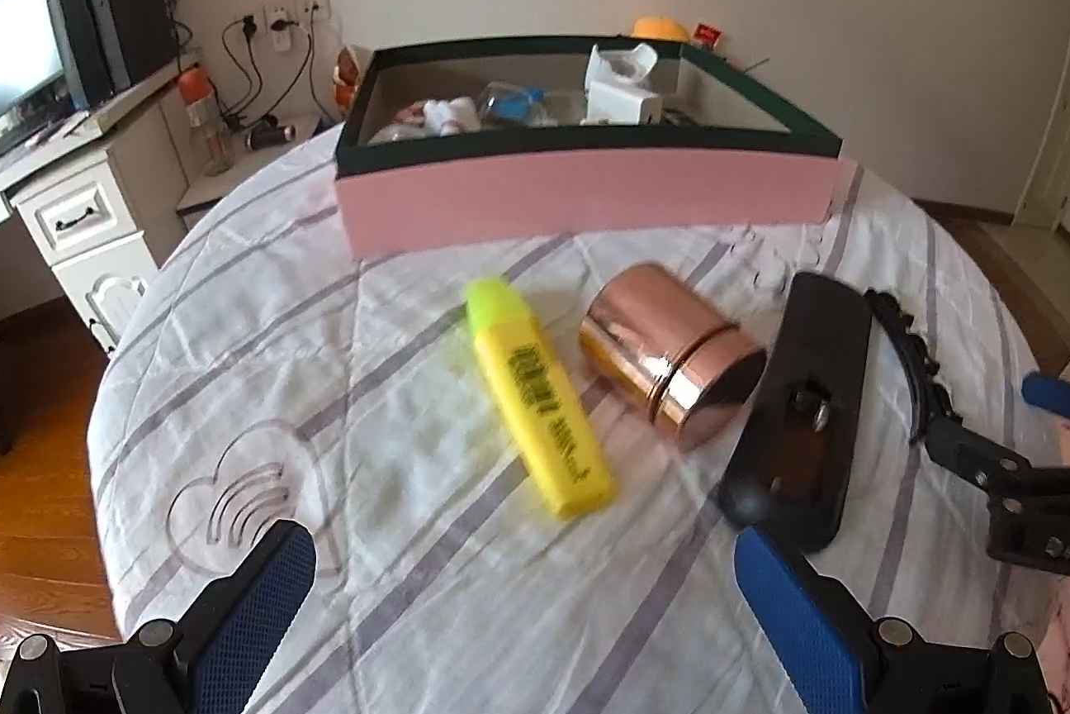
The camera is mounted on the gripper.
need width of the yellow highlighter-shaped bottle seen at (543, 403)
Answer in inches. About 1.0 inches.
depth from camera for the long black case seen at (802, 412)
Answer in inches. Its depth is about 6.4 inches.
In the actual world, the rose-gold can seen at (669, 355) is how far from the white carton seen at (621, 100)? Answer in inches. approx 9.1 inches
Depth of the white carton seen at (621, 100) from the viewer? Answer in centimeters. About 30.0 centimeters from the camera.
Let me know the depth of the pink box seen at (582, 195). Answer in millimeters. Maybe 240 millimeters.
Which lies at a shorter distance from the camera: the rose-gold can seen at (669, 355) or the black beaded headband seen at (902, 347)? That's the rose-gold can.
